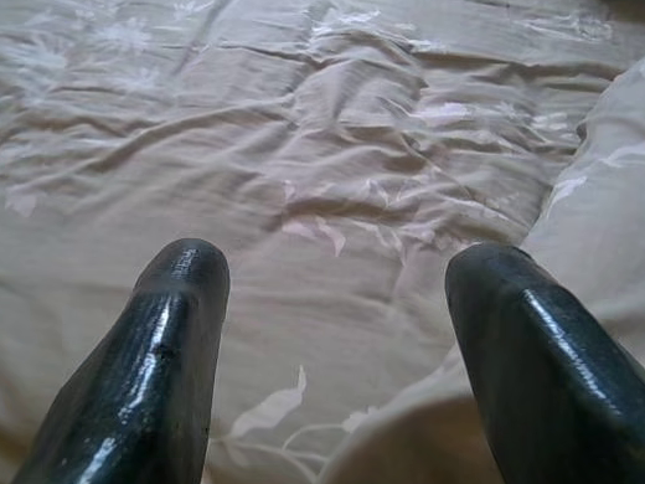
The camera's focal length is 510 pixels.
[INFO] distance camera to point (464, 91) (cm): 63.8
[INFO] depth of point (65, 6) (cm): 66.8
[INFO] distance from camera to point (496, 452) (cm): 8.6
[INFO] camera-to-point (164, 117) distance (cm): 54.3
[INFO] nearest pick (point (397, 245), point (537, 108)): point (397, 245)
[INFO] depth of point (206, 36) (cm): 65.5
